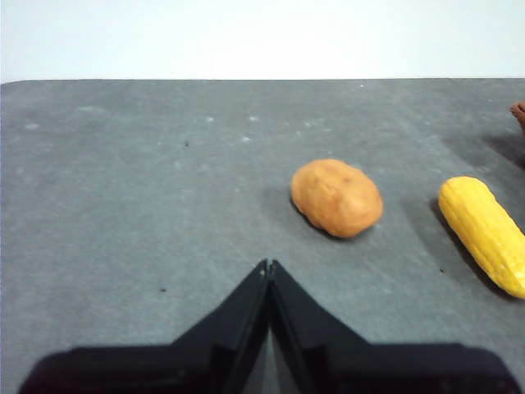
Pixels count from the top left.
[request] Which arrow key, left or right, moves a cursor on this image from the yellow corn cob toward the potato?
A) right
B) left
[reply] B)
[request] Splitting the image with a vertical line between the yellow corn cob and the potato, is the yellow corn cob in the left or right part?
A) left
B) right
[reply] B)
